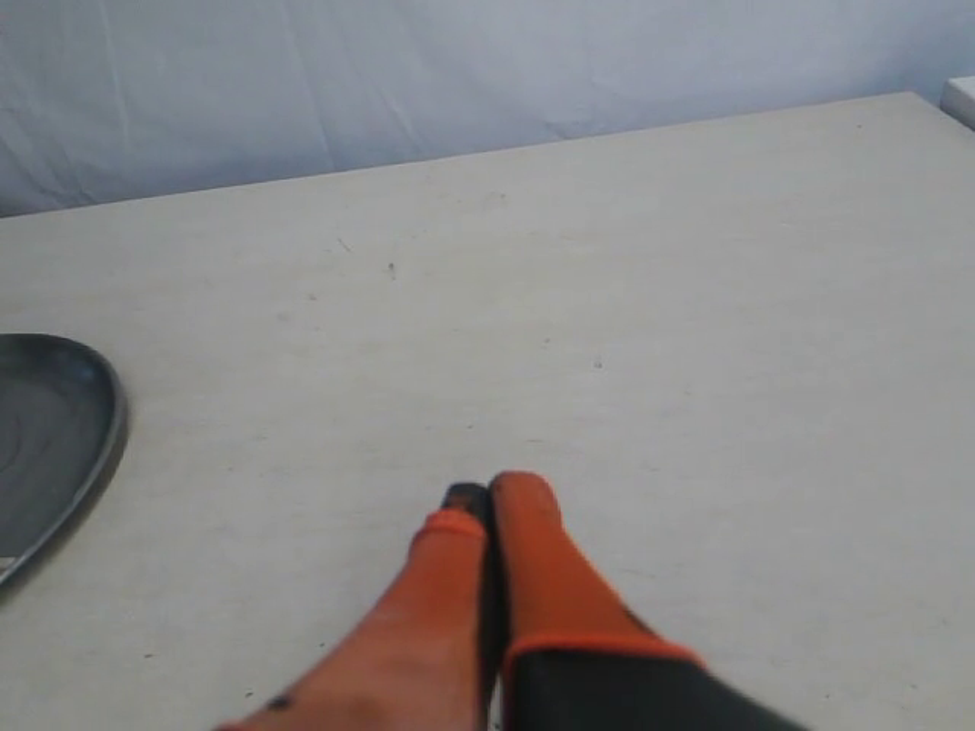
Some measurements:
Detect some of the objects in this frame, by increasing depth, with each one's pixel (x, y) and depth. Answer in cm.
- dark gray round tray: [63, 407], 44.1 cm
- white box: [959, 95], 60.0 cm

